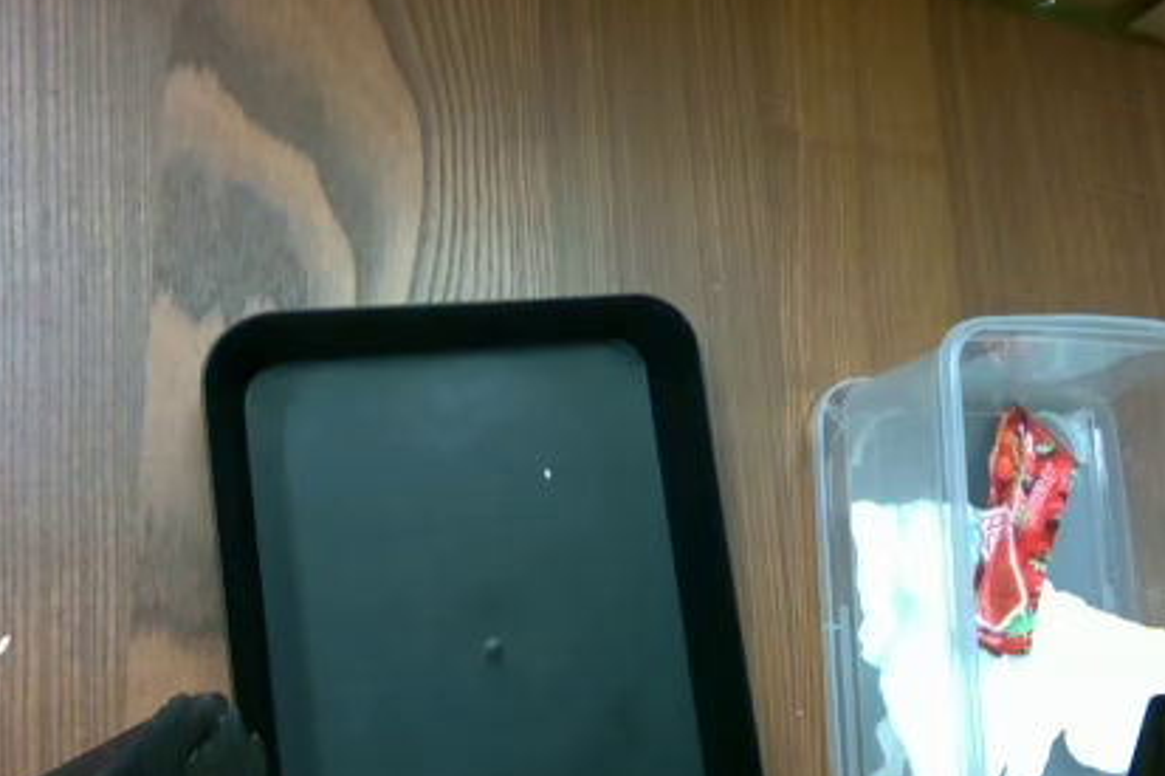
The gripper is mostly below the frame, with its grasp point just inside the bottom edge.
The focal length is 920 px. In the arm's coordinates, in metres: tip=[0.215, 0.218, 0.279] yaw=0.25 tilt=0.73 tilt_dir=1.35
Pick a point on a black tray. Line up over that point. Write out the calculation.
Black tray: at (464, 483)
Going straight down, the gripper lands at: (411, 625)
Offset right in the picture ≈ 0.018 m
Offset up in the picture ≈ 0.056 m
Picture right, in the arm's axes = (cos(yaw), sin(yaw)) = (cos(0.25), sin(0.25)) = (0.969, 0.247)
Picture up, in the arm's axes = (-sin(yaw), cos(yaw)) = (-0.247, 0.969)
Move = offset right · picture right + offset up · picture up = 0.018 · (0.969, 0.247) + 0.056 · (-0.247, 0.969) = (0.004, 0.059) m
New position = tip + move = (0.215, 0.218) + (0.004, 0.059) = (0.219, 0.277) m
Distance to move = √(0.004² + 0.059²) = 0.059 m
Lined up before the move (within 0.02 m)? 0.059 ≥ 0.02, so no
